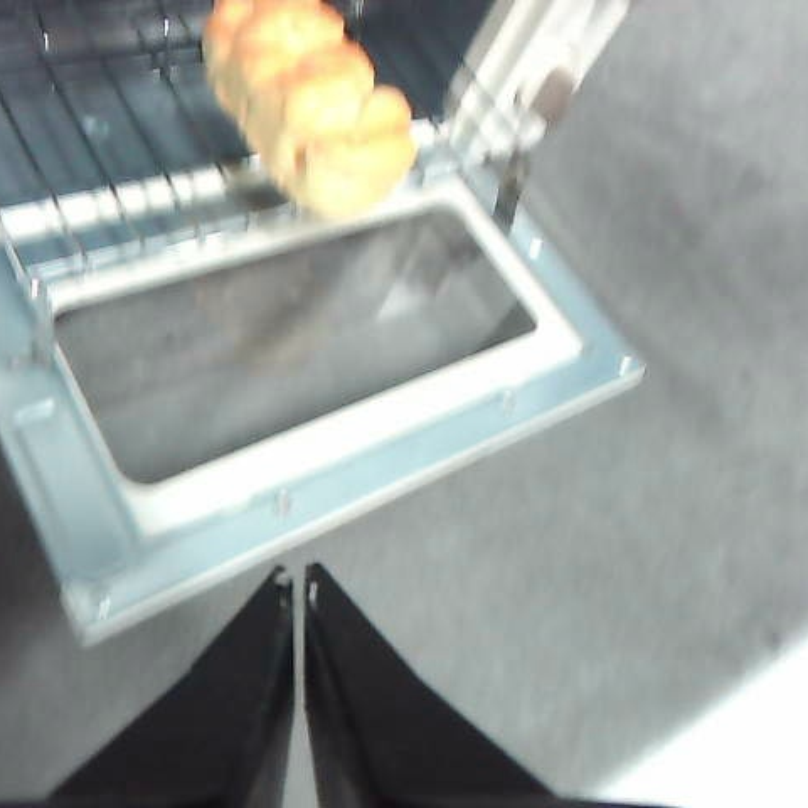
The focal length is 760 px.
Prompt: Along the approach axis only, how far from the fingertips to the oven? Reply in plain English.
Response: 234 millimeters in the pointing direction.

Prompt: Gripper-to-loaf @ (x=330, y=133) alignment offset, please. Reply in plain English.
Response: Move 12 millimeters right and 66 millimeters up.

Prompt: Can you confirm the jaws are lined up with the oven to within 20 millimeters? (Y/N)
Response: N

Prompt: In the approach direction, what's the distance between the fingertips and the loaf @ (x=330, y=133)? Reply in plain English.
Response: Roughly 201 millimeters.

